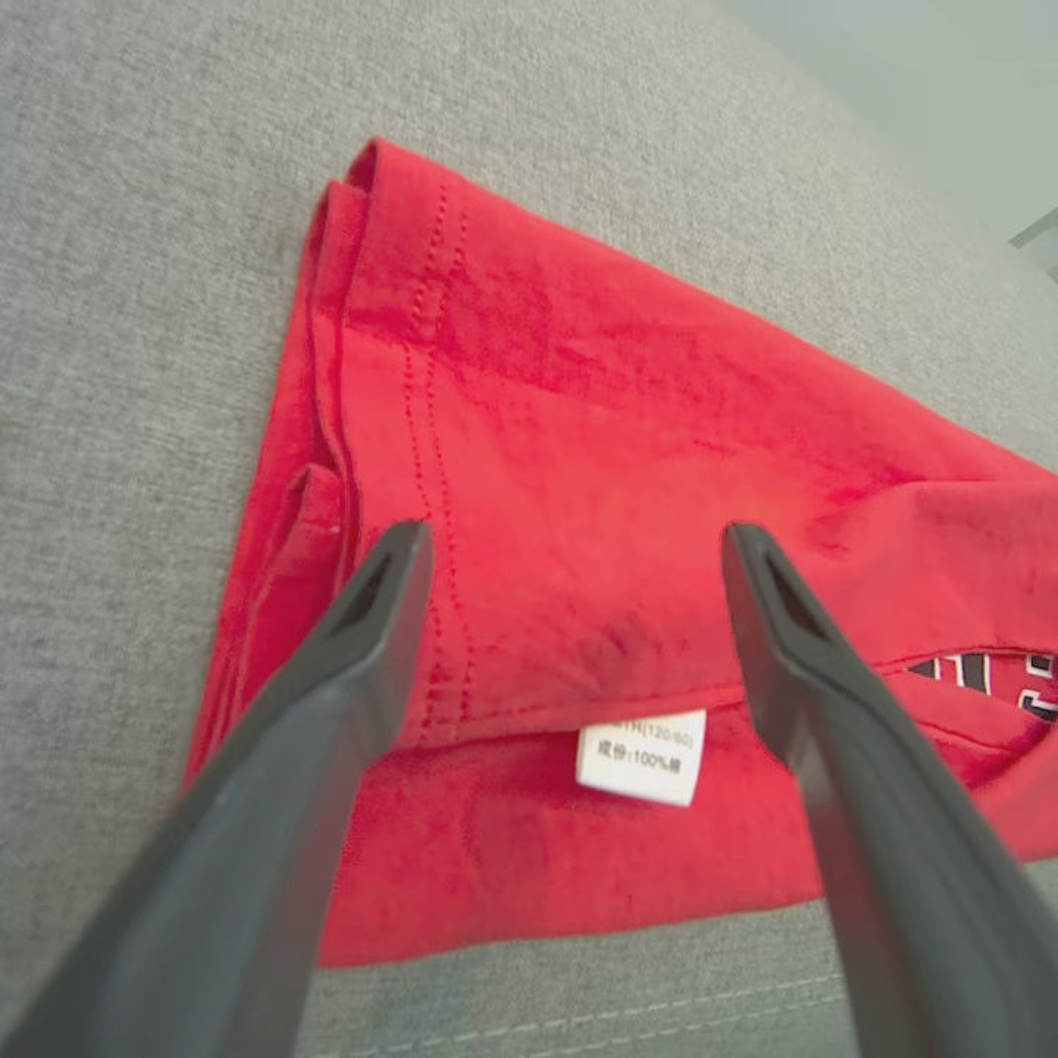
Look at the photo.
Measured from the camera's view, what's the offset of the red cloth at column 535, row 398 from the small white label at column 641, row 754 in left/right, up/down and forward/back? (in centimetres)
1.9 to the left, 6.6 up, 1.6 forward
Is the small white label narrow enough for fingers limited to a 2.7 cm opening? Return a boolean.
true
